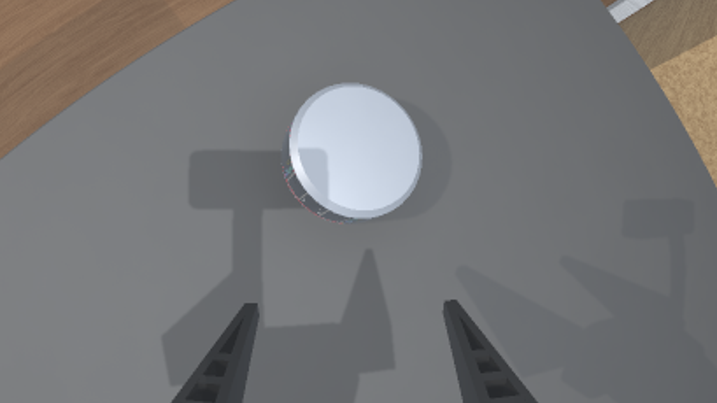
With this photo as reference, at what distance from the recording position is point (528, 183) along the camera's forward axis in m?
0.35

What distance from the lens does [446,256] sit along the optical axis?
315 mm

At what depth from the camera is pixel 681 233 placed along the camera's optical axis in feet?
1.38

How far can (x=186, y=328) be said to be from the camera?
25.1 centimetres

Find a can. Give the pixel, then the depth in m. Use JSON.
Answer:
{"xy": [351, 153], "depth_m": 0.266}

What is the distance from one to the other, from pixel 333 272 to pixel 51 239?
178 millimetres

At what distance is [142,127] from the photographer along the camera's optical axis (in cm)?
26.0

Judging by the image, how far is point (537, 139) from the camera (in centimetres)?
36.3

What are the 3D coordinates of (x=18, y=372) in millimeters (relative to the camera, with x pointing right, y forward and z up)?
(-202, 209, -108)

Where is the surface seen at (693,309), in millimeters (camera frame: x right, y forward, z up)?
(376, 412, -130)

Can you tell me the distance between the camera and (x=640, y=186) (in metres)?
0.40

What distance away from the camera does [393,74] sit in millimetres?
326
